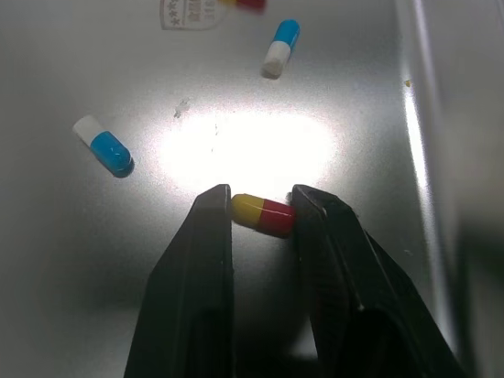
- To touch the blue-white capsule at pixel [103, 143] and then the red-yellow capsule at pixel [271, 217], should the gripper travel to the right or left? Answer in JSON.
- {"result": "right"}
- If this picture were rotated 180 degrees, would the red-yellow capsule at pixel [271, 217] end up to the left or right of the blue-white capsule at pixel [103, 143]? Answer in JSON.
- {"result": "left"}
- Moving your eyes downward from the top of the picture, which do you hit first: the red-yellow capsule at pixel [271, 217] or the blue-white capsule at pixel [103, 143]? Answer in JSON.
- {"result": "the blue-white capsule"}
